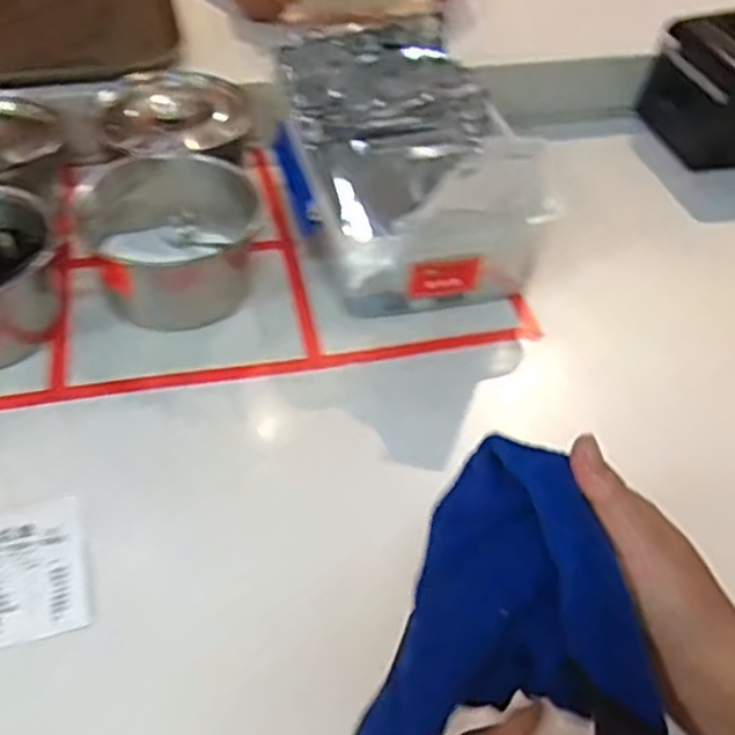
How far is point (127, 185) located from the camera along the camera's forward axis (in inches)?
26.06

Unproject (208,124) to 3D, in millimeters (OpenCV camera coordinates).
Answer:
(-172, -264, 850)

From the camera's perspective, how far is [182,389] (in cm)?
60.8

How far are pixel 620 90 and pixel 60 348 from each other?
69.8cm

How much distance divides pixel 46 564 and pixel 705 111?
0.805 meters

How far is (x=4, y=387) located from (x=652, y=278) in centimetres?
59.5

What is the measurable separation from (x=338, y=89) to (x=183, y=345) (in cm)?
29.1

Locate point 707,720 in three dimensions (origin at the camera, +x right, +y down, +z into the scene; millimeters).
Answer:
(145, 151, 337)

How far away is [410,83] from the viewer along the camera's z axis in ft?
2.488

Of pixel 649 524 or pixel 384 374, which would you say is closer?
pixel 649 524

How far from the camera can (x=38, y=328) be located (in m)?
0.642

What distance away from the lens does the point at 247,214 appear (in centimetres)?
68.7

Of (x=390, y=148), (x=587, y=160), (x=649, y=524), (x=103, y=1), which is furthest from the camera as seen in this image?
(x=103, y=1)

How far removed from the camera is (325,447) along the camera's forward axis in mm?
600

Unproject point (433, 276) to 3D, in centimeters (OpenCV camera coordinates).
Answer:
(5.5, -7.6, 65.5)

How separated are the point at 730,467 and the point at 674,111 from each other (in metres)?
0.441

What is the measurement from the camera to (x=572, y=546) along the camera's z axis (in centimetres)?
33.0

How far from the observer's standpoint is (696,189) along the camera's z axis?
894mm

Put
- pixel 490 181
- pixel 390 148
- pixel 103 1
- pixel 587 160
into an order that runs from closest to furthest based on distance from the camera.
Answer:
1. pixel 490 181
2. pixel 390 148
3. pixel 587 160
4. pixel 103 1

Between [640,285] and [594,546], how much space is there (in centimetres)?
49.3

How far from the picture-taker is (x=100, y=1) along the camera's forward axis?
93.9 cm

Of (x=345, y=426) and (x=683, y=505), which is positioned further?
(x=683, y=505)

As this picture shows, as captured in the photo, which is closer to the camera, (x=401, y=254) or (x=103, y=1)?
(x=401, y=254)
